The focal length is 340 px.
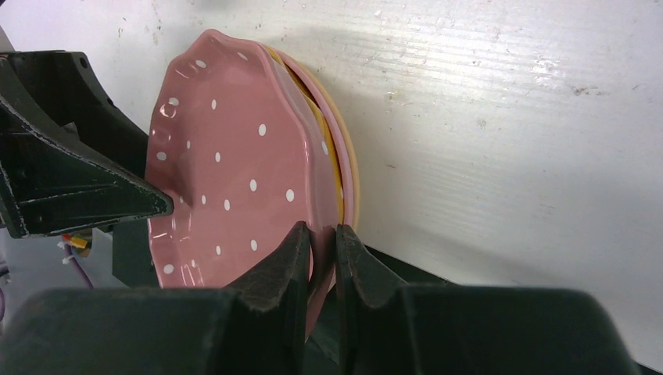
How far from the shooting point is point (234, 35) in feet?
0.870

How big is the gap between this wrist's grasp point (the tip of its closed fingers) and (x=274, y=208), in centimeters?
4.0

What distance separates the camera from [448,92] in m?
0.189

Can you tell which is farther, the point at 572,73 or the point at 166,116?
the point at 166,116

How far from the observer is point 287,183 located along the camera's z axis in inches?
6.73

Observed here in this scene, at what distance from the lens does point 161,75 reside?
1.045 ft

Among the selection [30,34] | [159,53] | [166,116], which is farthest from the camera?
[30,34]

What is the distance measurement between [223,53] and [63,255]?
0.464m

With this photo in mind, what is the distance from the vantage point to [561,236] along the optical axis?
0.559 ft

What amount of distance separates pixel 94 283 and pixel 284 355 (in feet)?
1.615

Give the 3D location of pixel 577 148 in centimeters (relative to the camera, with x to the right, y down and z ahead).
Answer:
(12.0, -1.9, 16.2)

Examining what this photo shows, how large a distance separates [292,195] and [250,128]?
0.164ft

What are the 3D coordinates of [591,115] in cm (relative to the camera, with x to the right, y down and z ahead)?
(12.3, -3.4, 15.8)

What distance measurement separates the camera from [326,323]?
0.835 ft

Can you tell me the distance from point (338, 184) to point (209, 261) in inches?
4.72

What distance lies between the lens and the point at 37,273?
54.6 centimetres

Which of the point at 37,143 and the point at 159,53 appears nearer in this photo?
the point at 37,143

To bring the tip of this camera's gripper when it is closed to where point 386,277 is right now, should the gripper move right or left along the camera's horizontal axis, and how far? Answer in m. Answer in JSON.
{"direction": "right", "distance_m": 0.018}

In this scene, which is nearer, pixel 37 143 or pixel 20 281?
pixel 37 143

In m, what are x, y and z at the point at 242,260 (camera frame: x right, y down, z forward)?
(-0.052, 0.044, 0.203)

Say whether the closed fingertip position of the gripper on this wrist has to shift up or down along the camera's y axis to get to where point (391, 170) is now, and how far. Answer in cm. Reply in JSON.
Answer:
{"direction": "up", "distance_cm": 2.8}

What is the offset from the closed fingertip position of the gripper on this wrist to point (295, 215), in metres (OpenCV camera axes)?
(-0.013, -0.004, 0.018)

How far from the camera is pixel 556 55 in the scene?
0.531ft

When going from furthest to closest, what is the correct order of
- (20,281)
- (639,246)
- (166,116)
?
(20,281) > (166,116) > (639,246)

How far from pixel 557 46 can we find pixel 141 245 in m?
0.397

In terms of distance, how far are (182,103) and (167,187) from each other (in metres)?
0.066

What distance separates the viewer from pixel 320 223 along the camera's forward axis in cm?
13.6
